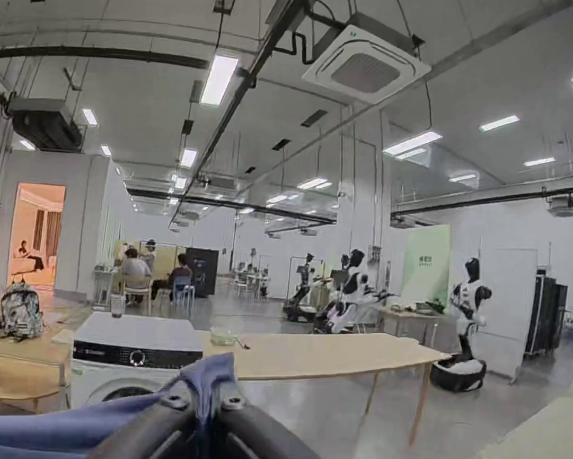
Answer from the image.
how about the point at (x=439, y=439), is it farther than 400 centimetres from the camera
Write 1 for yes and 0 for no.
0
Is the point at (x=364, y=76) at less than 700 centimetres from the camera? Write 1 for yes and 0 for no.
1
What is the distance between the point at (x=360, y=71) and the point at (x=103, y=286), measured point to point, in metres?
The actual distance between the point at (x=360, y=71) and the point at (x=103, y=286) is close to 5.707 metres.
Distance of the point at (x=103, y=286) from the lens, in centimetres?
Measured from the camera, the point at (x=103, y=286) is 513.8 centimetres away.
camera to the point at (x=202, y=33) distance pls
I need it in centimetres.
From where the picture was taken, the point at (x=202, y=33) is about 352.4 centimetres away.
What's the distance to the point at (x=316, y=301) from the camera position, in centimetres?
The point at (x=316, y=301) has a depth from the camera of 637.1 centimetres.
